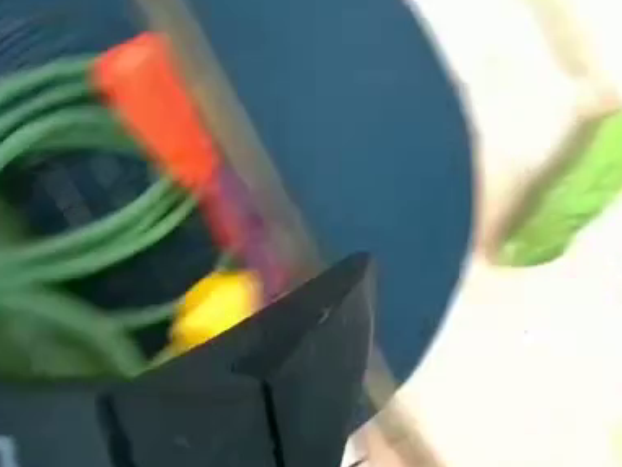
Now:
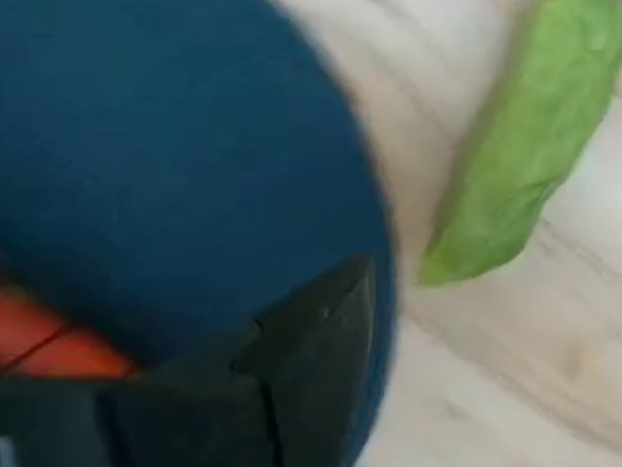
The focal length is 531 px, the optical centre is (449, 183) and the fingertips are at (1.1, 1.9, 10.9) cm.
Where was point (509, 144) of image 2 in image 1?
[567, 190]
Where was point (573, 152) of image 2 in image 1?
[603, 202]
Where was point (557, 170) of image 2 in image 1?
[593, 209]
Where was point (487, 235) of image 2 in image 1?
[541, 241]
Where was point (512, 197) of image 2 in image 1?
[562, 220]
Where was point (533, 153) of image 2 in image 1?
[580, 197]
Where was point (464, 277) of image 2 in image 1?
[522, 265]
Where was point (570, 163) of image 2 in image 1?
[601, 208]
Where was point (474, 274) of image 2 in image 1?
[528, 264]
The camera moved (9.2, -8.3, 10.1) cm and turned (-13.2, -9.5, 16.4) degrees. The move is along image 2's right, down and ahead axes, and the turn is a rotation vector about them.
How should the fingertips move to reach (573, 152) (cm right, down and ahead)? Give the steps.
In image 1: (603, 202)
Lens distortion: small
With the camera's turn undone = (603, 202) rotated by (13.2, 9.5, -16.4) degrees = (690, 14)
Shift in y = 14 - 152 = -138 px
Pixels from centre = 14 - 183 = -169 px
Depth = (focal length × move down - pixels from centre × move ahead) / shift = (531 × (-8.3) - (-169) × 10.1) / (-138) = (-4407.3 - (-1706.9)) / (-138) = -2700.4 / (-138) = 19.6 cm
Right of the camera = (x - centre x) × depth / focal length = (573 - 449) × 19.6 / 531 = 4.6 cm
Down from the camera = (y - centre y) × depth / focal length = (152 - 183) × 19.6 / 531 = -1.1 cm
Offset = (right, down, depth) - fingertips = (4.6, -1.1, 19.6) - (1.1, 1.9, 10.9) = (3.5, -3.0, 8.7) cm
Between the fingers? no
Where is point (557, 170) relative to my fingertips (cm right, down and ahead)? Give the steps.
In image 1: (593, 209)
Lens distortion: small
With the camera's turn undone = (593, 209) rotated by (13.2, 9.5, -16.4) degrees = (680, 25)
Shift in y = 25 - 170 = -145 px
Pixels from centre = 25 - 183 = -158 px
Depth = (focal length × move down - pixels from centre × move ahead) / shift = (531 × (-8.3) - (-158) × 10.1) / (-145) = (-4407.3 - (-1595.8)) / (-145) = -2811.5 / (-145) = 19.4 cm
Right of the camera = (x - centre x) × depth / focal length = (557 - 449) × 19.4 / 531 = 3.9 cm
Down from the camera = (y - centre y) × depth / focal length = (170 - 183) × 19.4 / 531 = -0.5 cm
Offset = (right, down, depth) - fingertips = (3.9, -0.5, 19.4) - (1.1, 1.9, 10.9) = (2.8, -2.4, 8.5) cm
Between the fingers? no
